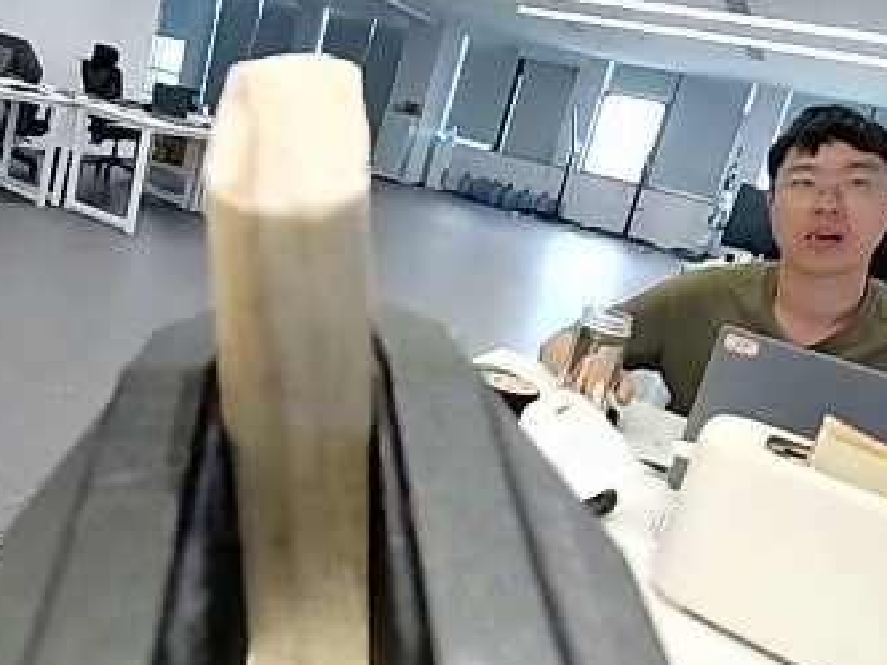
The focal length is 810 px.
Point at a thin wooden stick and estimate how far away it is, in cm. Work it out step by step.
Location: (316, 562)
Opposite edges: (233, 451), (367, 448)
Apparent size = √((367 - 233)² + (451 - 448)²) = 134 px
Physical size ≈ 1.2 cm
Distance from the camera = focal length · physical size / apparent size = 810 · 1.2 / 134 = 7.3 cm
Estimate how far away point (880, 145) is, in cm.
100.0
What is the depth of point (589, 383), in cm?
97.9
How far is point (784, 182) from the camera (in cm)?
104.1
